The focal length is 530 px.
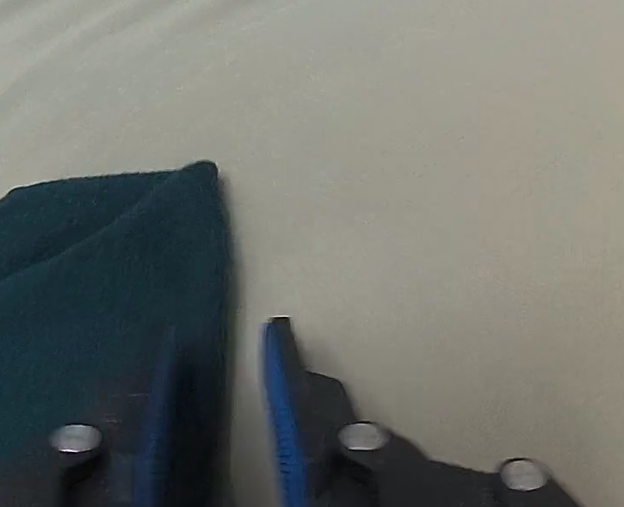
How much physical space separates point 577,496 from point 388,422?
0.164ft

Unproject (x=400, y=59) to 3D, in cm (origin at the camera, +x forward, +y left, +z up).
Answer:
(16.4, -3.1, 6.2)

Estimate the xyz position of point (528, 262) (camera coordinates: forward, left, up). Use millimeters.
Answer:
(127, -55, -3)

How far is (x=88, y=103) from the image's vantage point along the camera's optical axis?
7.66 inches

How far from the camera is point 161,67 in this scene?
0.633ft

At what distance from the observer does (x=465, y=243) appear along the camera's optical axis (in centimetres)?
13.4

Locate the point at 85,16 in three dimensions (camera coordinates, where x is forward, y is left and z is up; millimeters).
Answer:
(228, 110, 118)

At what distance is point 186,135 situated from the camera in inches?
6.82

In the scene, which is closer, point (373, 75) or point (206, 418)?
point (206, 418)

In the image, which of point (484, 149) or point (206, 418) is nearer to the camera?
point (206, 418)

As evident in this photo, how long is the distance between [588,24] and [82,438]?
0.18 meters

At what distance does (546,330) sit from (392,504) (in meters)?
0.07

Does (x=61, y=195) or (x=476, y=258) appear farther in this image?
(x=61, y=195)

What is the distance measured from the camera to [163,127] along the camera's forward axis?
0.18 meters

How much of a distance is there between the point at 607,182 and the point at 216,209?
0.11 meters

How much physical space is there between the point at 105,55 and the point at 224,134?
8.5 centimetres

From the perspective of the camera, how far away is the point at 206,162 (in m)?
0.16

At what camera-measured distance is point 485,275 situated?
129mm

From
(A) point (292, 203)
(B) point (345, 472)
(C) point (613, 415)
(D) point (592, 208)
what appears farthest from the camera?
(A) point (292, 203)

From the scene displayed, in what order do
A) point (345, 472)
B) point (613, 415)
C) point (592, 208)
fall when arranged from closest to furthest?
point (345, 472), point (613, 415), point (592, 208)

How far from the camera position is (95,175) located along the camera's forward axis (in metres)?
0.17

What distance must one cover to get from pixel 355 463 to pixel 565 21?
15.6 centimetres

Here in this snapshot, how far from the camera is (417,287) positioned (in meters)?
0.13
